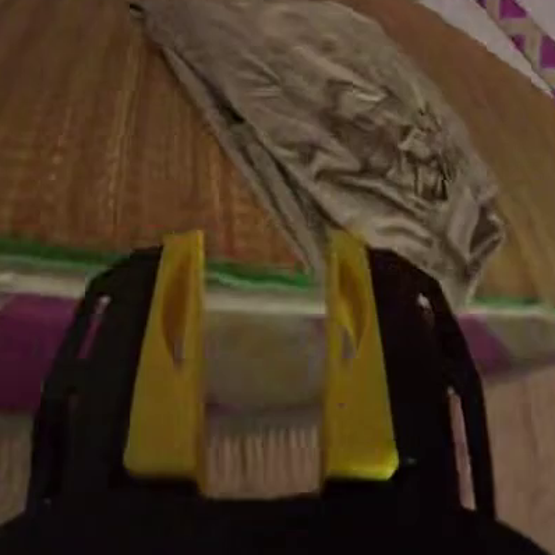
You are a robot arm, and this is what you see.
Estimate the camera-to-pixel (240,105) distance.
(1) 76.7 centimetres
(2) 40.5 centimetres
2
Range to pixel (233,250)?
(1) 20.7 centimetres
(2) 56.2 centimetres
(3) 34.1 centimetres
3
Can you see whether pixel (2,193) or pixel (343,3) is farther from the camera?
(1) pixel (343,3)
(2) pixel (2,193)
1
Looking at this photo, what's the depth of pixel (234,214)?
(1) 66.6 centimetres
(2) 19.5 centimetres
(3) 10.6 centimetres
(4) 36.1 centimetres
4
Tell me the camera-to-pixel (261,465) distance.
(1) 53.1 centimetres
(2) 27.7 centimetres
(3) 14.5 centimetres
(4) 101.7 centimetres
2
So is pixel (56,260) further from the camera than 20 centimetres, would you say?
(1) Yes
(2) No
1
